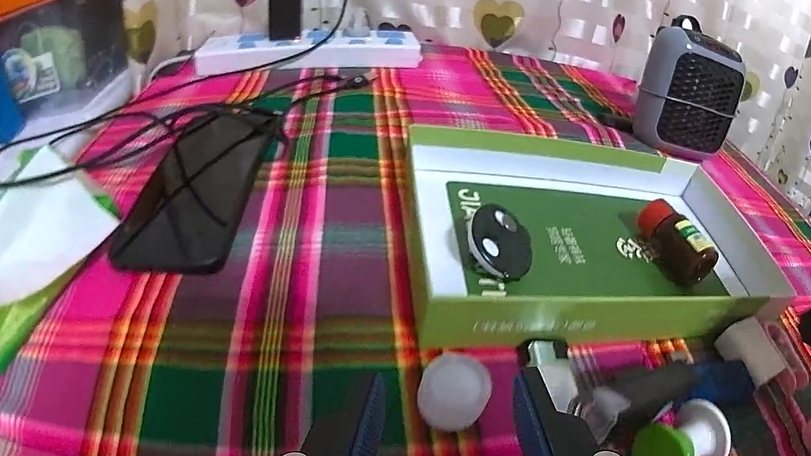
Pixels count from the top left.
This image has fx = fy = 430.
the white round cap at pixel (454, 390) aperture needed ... 1.0in
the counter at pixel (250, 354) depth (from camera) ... 6.8in
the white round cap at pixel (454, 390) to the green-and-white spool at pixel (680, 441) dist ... 3.5in
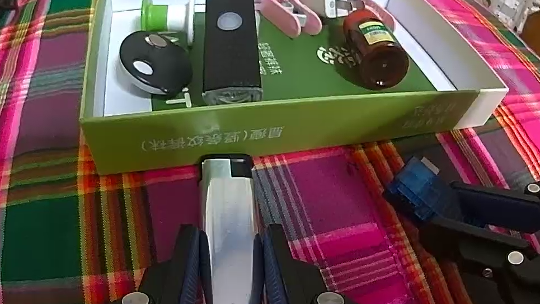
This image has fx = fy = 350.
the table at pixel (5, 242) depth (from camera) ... 4.7in
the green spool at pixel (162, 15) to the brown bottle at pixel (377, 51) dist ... 4.8in
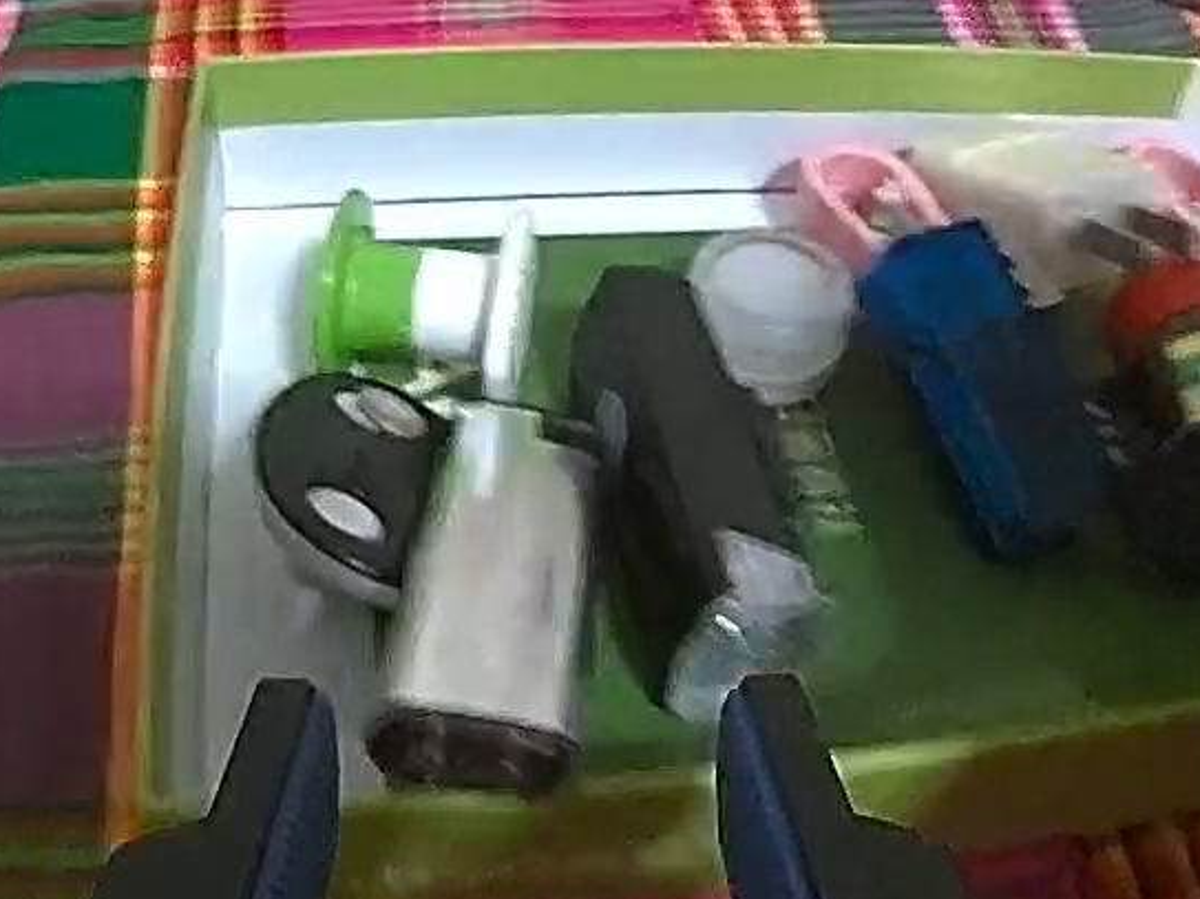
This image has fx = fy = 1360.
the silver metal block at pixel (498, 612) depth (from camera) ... 5.9in
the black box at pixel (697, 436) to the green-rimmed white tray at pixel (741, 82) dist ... 3.7in
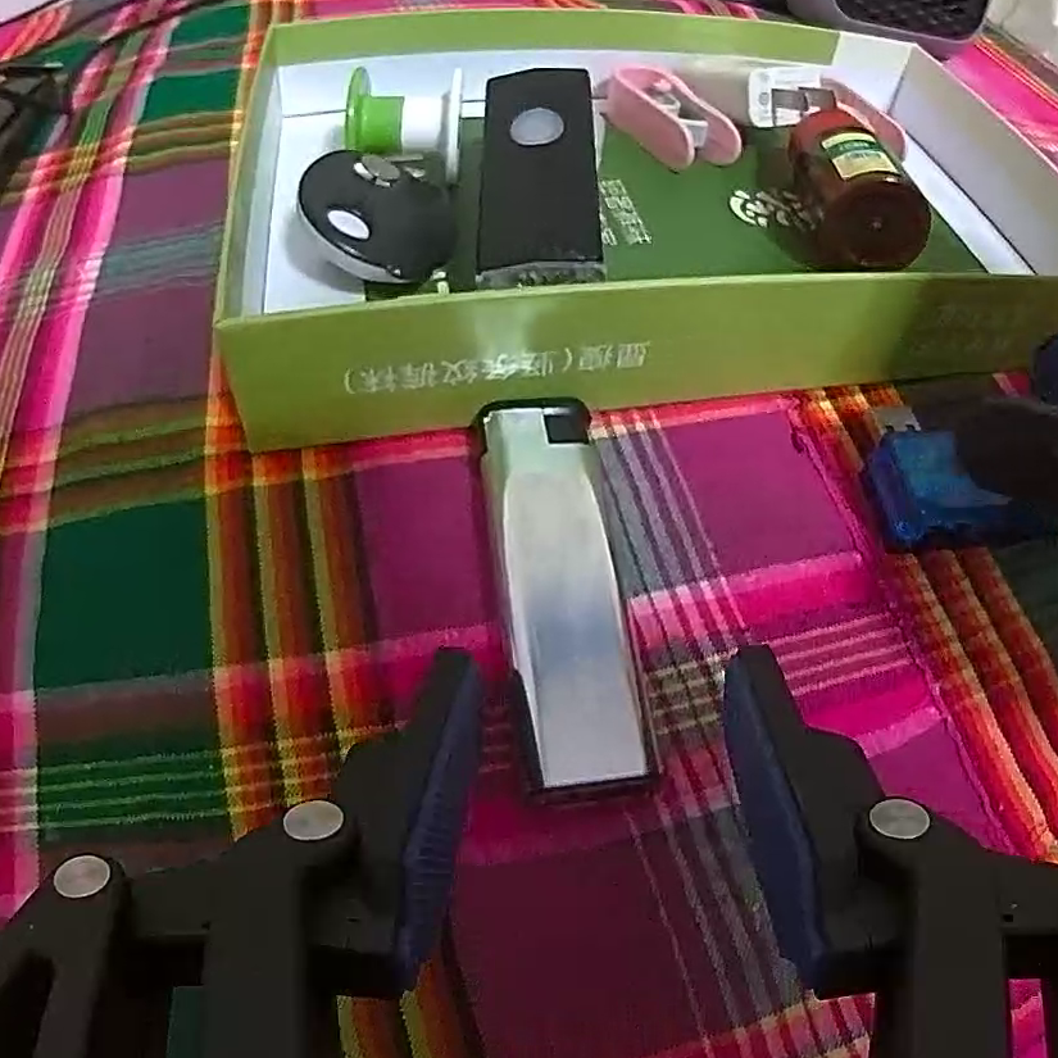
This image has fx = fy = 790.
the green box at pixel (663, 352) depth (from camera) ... 6.1in
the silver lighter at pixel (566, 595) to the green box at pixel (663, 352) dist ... 2.1in
